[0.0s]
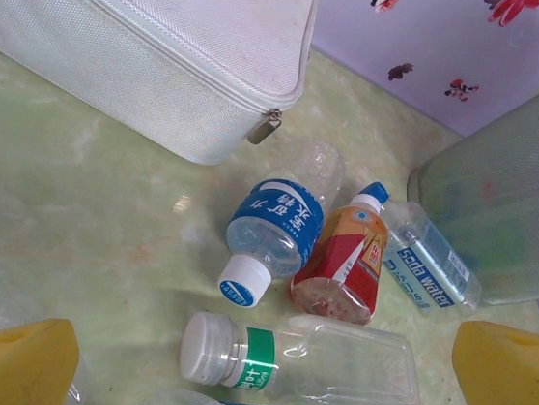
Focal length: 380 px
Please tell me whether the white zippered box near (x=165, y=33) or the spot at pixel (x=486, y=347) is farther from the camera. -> the white zippered box near (x=165, y=33)
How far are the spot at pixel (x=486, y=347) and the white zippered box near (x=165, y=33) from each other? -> 21.8 centimetres
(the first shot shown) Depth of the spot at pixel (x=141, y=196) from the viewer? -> 26.8 centimetres
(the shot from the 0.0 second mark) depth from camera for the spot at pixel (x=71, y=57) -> 23.7 centimetres
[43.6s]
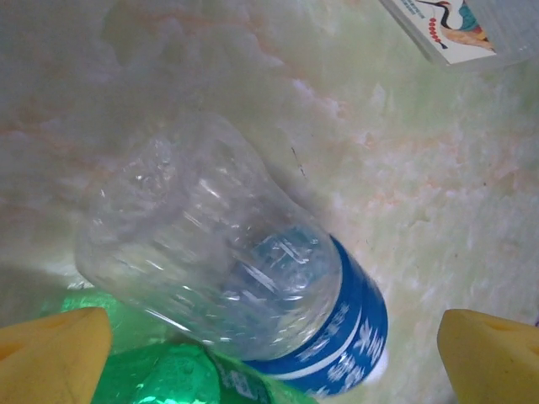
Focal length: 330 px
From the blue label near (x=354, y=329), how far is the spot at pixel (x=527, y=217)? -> 37.9 centimetres
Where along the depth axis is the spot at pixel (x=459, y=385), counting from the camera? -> 8.2 centimetres
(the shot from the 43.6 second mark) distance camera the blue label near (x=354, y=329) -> 12.7 centimetres
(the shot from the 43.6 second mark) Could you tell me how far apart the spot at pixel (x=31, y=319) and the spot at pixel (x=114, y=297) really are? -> 2.8 centimetres
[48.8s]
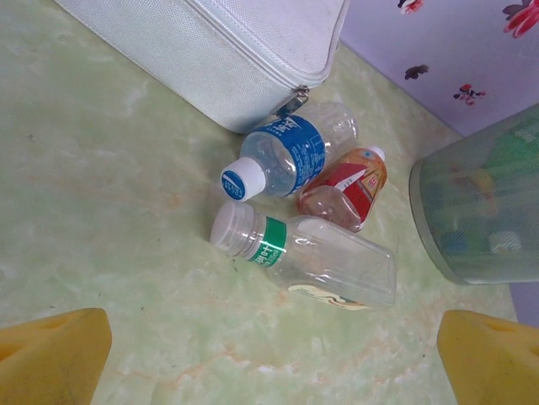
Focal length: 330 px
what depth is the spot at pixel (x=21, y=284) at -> 18.2 centimetres
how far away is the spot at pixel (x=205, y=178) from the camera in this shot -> 27.8 centimetres
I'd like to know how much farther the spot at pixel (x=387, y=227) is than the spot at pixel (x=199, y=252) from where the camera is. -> 17.3 centimetres
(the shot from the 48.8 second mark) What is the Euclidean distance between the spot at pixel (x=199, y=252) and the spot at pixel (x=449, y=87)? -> 60.8 centimetres
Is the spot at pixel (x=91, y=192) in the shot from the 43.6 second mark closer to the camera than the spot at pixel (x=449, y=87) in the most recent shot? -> yes
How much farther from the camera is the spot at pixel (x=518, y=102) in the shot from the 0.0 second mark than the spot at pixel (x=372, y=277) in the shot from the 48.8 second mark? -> 44.5 centimetres
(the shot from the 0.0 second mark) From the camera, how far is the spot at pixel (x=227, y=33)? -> 25.2 centimetres
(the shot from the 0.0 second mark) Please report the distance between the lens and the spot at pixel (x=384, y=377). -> 25.9 centimetres
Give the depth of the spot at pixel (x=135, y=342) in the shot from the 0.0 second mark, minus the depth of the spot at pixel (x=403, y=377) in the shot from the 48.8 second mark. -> -13.0 centimetres
